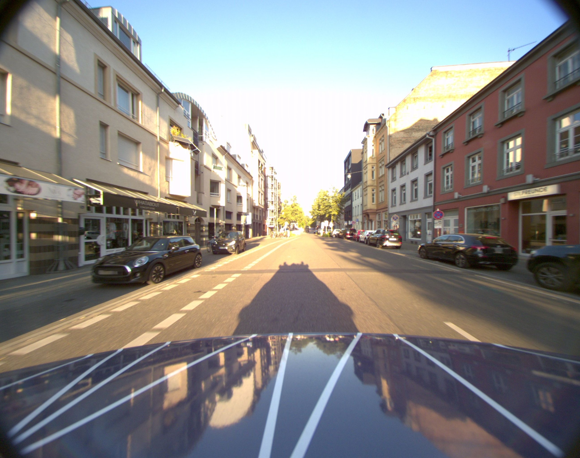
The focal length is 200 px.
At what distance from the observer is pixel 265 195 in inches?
1881

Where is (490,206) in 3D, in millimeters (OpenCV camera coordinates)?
(11819, -1439, 12048)

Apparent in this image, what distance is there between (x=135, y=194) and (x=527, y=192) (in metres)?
20.0

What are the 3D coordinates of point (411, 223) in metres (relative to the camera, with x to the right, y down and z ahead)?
(12.61, -0.84, 21.26)

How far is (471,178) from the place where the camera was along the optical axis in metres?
13.5

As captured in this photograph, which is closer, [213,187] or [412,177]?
[412,177]

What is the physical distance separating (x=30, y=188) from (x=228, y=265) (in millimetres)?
6661

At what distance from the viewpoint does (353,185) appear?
4634 centimetres

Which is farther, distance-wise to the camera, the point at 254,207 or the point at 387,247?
the point at 254,207

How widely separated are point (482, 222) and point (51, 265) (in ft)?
74.6

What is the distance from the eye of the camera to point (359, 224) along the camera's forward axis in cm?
4043

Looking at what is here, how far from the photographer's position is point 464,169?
13.8m

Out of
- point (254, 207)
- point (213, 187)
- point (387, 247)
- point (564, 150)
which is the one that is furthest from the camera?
point (254, 207)

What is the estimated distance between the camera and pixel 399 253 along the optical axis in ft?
46.8

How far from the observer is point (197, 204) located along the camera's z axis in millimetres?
17511

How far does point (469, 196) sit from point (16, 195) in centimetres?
2064

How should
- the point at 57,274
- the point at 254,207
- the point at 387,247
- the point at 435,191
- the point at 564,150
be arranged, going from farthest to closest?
1. the point at 254,207
2. the point at 387,247
3. the point at 435,191
4. the point at 564,150
5. the point at 57,274

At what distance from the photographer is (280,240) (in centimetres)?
2930

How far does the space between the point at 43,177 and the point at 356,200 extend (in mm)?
42494

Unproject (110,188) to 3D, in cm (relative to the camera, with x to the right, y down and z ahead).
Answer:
(-876, -207, 987)

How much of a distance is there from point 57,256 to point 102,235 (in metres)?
2.12

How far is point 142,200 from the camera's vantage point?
11.7 meters

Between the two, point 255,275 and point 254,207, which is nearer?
point 255,275
